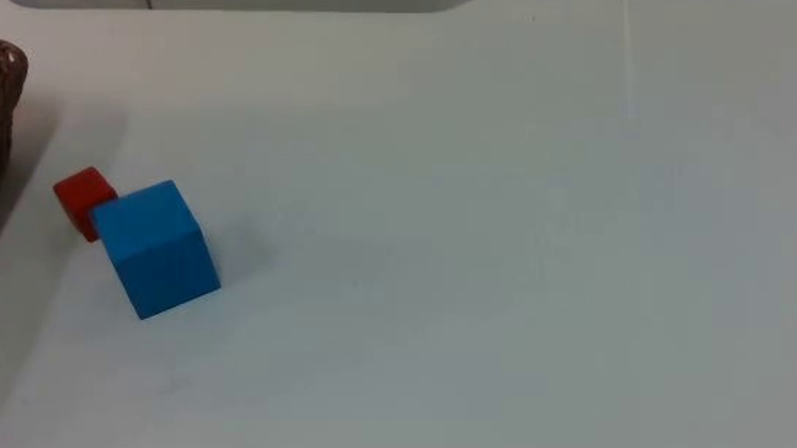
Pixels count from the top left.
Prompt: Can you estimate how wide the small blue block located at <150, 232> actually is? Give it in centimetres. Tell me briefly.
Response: Somewhere near 4.8 cm.

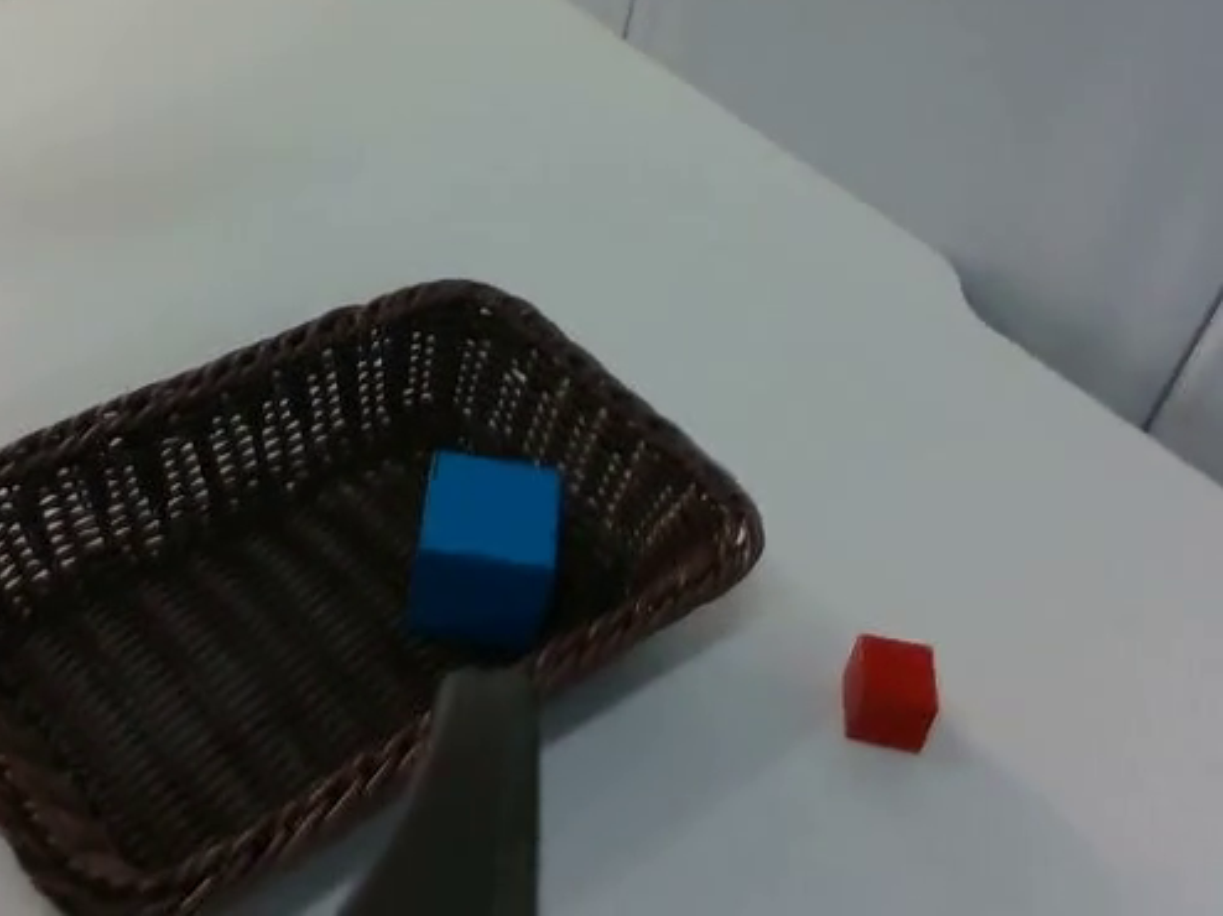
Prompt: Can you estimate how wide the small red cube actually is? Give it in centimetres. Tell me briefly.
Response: Somewhere near 3.5 cm.

